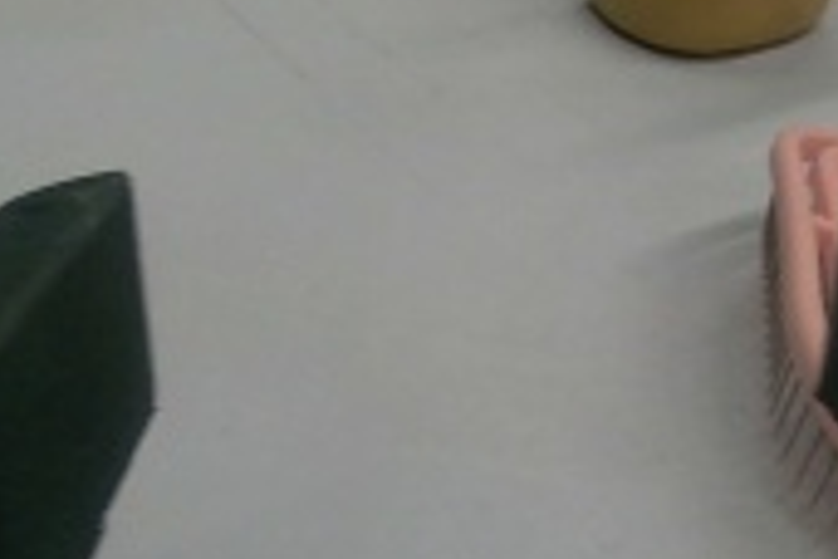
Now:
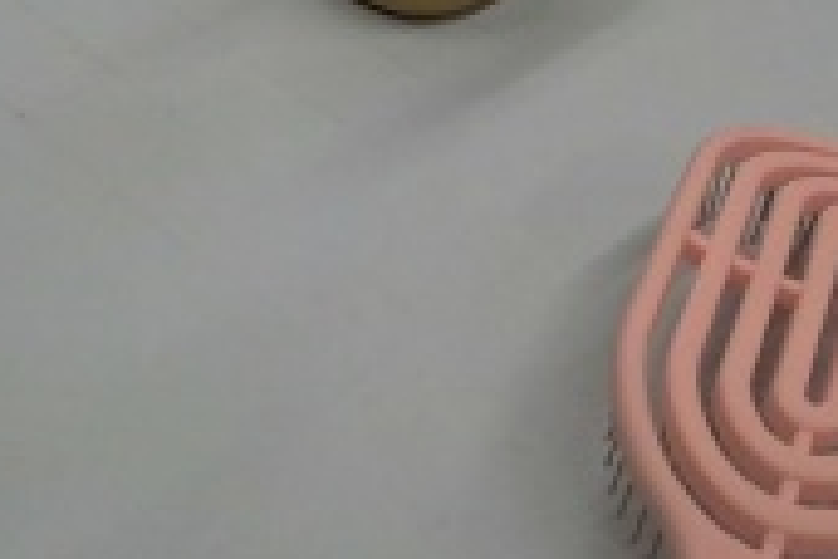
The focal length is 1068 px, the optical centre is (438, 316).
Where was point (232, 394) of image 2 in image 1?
[467, 317]
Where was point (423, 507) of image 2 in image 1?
[641, 442]
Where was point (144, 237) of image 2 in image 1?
[400, 181]
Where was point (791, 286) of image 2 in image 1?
out of view
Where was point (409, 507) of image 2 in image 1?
[627, 439]
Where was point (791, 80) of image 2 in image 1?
out of view
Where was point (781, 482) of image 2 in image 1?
out of view
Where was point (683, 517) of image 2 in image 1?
out of view
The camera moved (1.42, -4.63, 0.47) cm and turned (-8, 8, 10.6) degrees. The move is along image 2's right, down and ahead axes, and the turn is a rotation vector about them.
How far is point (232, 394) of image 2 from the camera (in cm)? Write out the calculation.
Same point in image 1: (467, 317)
Lens distortion: small
With the camera's turn undone = (467, 317) rotated by (8, -8, -10.6) degrees = (303, 176)
Parallax in y = 176 - 394 = -218 px
Pixels from centre = 176 - 316 = -140 px
Depth = (focal length * move down - pixels from centre * move ahead) / parallax = (1068 * (-4.63) - (-140) * 0.47) / (-218) = (-4944.84 - (-65.8)) / (-218) = -4879.04 / (-218) = 22.4 cm
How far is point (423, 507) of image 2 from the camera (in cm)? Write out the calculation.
Same point in image 1: (641, 442)
Lens distortion: small
With the camera's turn undone = (641, 442) rotated by (8, -8, -10.6) degrees = (495, 267)
Parallax in y = 267 - 507 = -240 px
Pixels from centre = 267 - 316 = -49 px
Depth = (focal length * move down - pixels from centre * move ahead) / parallax = (1068 * (-4.63) - (-49) * 0.47) / (-240) = (-4944.84 - (-23.03)) / (-240) = -4921.81 / (-240) = 20.5 cm
